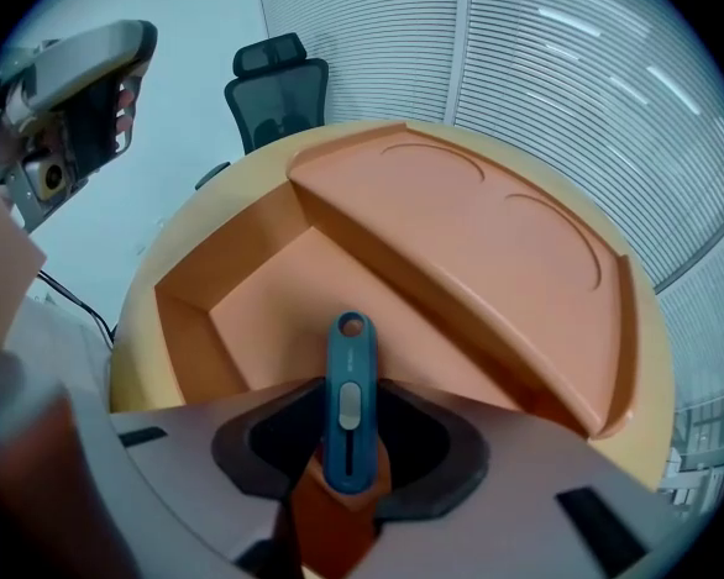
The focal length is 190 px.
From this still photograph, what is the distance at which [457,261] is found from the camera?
3.07 inches

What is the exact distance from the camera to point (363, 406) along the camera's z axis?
0.285ft

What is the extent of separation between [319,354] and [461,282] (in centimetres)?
9.4

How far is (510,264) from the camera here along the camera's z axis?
0.247 ft

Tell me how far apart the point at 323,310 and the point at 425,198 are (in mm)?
100

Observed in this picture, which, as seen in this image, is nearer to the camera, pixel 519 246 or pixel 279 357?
pixel 519 246

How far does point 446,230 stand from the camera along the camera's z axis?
0.09 metres

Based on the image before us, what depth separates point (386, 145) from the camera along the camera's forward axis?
0.471 feet

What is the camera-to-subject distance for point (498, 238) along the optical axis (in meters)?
0.08

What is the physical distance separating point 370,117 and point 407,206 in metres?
1.03

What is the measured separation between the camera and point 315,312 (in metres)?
0.13

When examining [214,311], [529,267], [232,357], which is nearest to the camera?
[529,267]

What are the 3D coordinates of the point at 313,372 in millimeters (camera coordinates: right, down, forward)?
(-31, 53, 112)

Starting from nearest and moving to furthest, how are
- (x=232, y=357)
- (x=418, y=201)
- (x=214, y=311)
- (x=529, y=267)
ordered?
(x=529, y=267), (x=418, y=201), (x=232, y=357), (x=214, y=311)

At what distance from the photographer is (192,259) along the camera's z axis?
107mm

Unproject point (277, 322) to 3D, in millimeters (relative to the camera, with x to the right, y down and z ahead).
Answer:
(-63, 25, 131)

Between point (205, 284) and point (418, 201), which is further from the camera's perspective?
point (205, 284)

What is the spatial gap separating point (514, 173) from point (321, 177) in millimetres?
153

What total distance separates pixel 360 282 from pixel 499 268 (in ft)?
0.30

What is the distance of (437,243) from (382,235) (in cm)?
2.7

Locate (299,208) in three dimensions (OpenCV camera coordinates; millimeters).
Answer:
(-55, -73, 154)

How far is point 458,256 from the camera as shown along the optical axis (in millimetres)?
79

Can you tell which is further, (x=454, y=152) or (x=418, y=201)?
(x=454, y=152)
